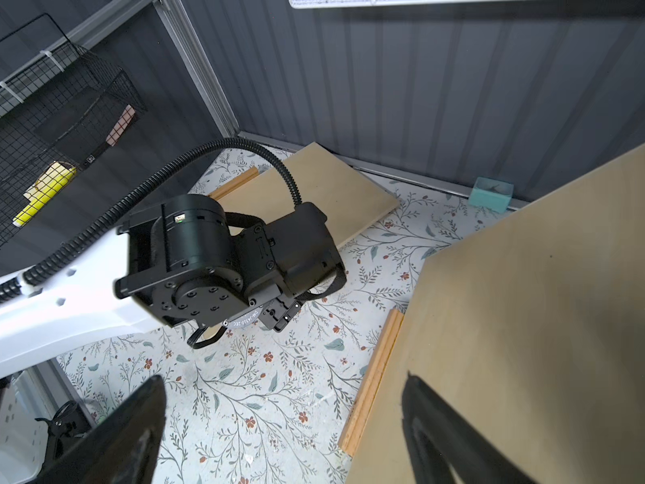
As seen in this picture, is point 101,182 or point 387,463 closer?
point 387,463

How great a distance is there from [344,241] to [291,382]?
25.4 centimetres

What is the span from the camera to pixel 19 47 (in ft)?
1.276

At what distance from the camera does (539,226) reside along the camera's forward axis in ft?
0.932

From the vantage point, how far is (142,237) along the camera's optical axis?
180 millimetres

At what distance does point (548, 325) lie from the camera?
227 mm

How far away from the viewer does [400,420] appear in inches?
12.34

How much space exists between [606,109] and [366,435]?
1.626 ft

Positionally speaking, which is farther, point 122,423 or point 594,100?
point 594,100

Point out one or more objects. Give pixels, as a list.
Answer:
- black flat box (80, 126)

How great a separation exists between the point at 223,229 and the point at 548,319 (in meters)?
0.252

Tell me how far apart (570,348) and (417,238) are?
348 mm

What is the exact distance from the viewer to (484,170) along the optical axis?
0.546m

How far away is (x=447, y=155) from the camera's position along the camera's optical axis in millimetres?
560

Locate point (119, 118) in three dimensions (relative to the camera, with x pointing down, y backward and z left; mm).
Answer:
(-201, -428, 357)

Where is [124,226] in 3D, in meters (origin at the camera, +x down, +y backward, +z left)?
(-0.010, -0.178, 0.143)

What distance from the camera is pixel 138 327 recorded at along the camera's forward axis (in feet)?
0.543

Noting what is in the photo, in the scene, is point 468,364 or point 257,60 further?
point 257,60
